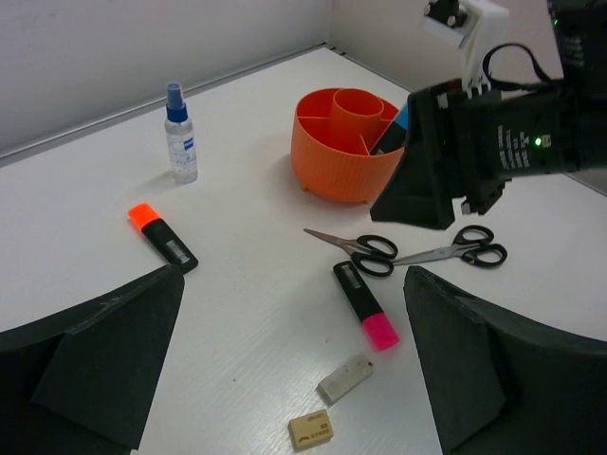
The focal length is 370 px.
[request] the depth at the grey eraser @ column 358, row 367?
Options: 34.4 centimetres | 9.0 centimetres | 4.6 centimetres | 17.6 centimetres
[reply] 34.4 centimetres
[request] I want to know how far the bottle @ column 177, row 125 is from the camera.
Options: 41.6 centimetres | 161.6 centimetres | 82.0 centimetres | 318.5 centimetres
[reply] 41.6 centimetres
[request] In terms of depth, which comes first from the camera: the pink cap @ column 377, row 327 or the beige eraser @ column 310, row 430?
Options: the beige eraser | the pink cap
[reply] the beige eraser
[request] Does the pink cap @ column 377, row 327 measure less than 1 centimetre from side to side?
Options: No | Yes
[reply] No
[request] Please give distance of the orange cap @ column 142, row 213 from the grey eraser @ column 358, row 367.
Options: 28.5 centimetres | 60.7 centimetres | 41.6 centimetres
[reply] 28.5 centimetres
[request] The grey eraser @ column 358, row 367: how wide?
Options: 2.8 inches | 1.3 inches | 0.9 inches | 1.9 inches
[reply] 0.9 inches
